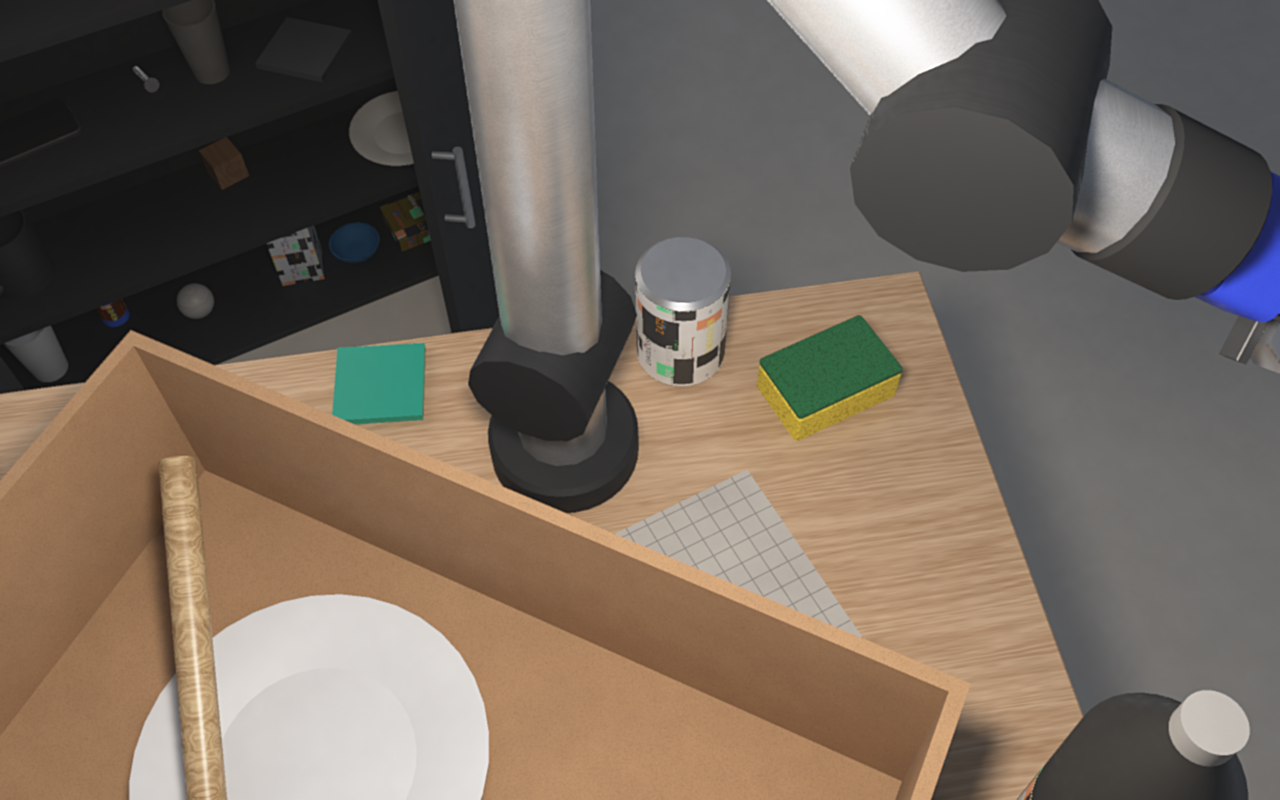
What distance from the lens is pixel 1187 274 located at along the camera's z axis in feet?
1.788

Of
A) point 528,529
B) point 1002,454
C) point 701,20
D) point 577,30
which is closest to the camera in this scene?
point 577,30

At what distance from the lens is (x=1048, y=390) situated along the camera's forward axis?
6.537 feet

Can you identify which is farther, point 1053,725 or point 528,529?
point 1053,725

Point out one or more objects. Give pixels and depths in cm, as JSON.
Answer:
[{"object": "tile", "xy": [380, 383], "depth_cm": 104.8}]

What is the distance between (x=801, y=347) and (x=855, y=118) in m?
1.416

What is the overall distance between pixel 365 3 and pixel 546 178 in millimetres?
1261

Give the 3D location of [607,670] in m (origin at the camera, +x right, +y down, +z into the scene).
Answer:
(-0.023, 0.194, 0.912)

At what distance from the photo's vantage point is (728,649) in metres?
0.821

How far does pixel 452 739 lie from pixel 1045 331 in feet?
4.799

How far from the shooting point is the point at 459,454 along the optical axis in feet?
3.340

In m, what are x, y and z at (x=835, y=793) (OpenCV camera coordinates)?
(0.133, 0.267, 0.861)

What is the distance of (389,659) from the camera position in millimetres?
908

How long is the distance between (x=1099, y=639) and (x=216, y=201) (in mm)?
1434

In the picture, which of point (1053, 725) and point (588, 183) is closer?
point (588, 183)

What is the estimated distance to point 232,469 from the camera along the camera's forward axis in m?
0.977

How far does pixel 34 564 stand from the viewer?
0.856m

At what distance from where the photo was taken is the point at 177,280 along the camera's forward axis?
2.113m
